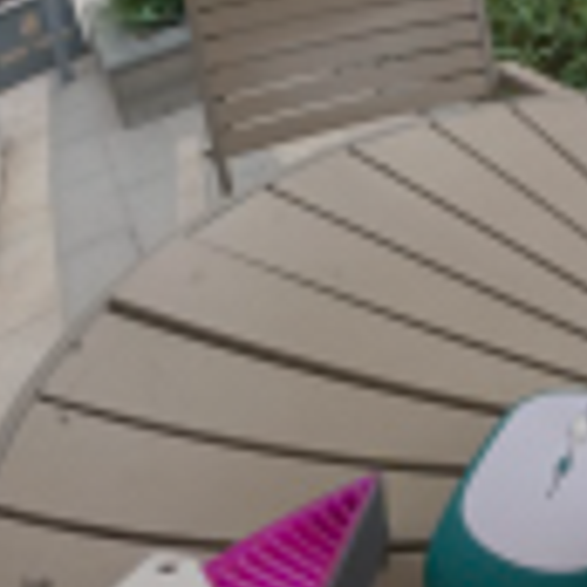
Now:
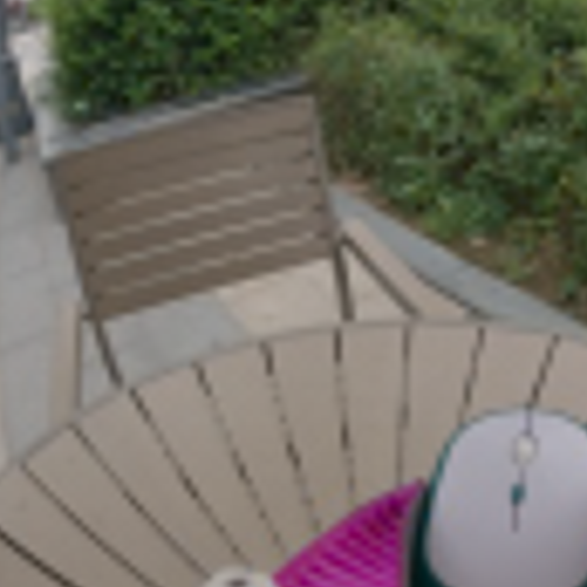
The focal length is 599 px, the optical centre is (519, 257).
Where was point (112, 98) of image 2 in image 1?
[181, 4]
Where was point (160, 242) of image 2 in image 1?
[303, 71]
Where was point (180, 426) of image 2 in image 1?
[437, 169]
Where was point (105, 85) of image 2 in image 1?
out of view
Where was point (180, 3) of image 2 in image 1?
out of view
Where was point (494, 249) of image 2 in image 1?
out of view
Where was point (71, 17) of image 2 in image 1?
out of view
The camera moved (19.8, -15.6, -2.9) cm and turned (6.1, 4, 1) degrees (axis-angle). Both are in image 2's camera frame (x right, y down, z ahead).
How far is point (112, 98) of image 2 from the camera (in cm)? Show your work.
Match in image 1: (181, 4)
Lens distortion: too large to triangulate
Depth by eye ≈ 245.9 cm
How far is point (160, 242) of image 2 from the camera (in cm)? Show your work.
Match in image 1: (303, 71)
Lens distortion: too large to triangulate
Depth by eye ≈ 82.8 cm
